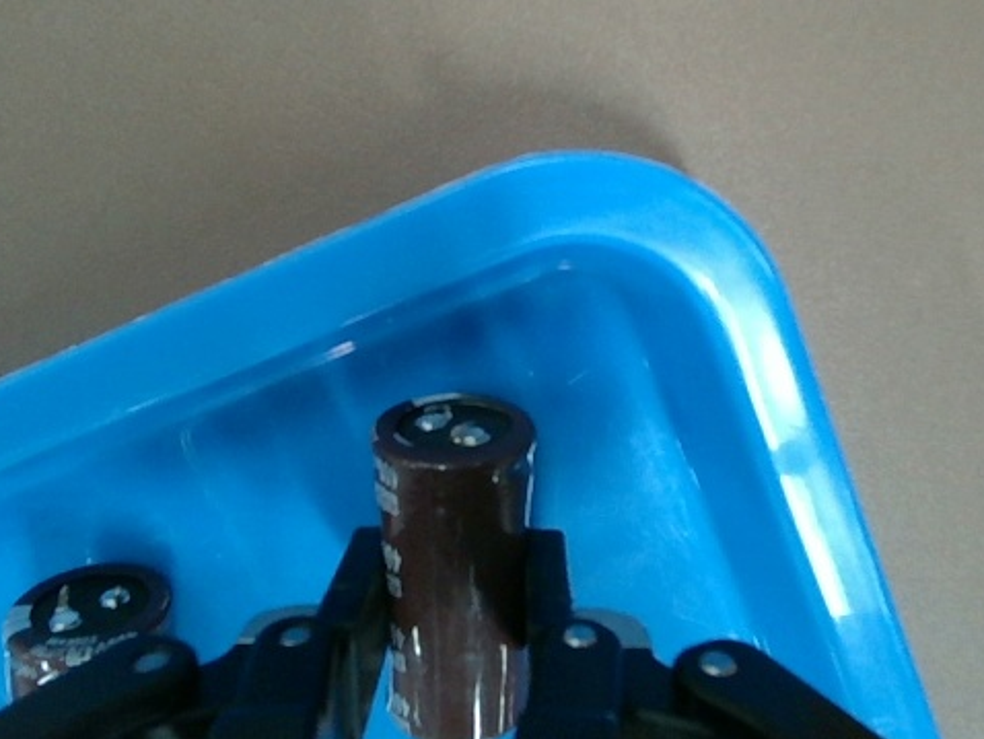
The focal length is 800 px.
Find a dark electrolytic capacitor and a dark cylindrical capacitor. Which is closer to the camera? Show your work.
Dark electrolytic capacitor: pixel (451, 449), depth ~ 13.5 cm
Dark cylindrical capacitor: pixel (91, 608), depth ~ 15.7 cm
Depths: 13.5 < 15.7
Closer to the camera: dark electrolytic capacitor
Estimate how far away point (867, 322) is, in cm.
15.9
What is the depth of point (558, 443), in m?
0.164
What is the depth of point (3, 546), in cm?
17.1
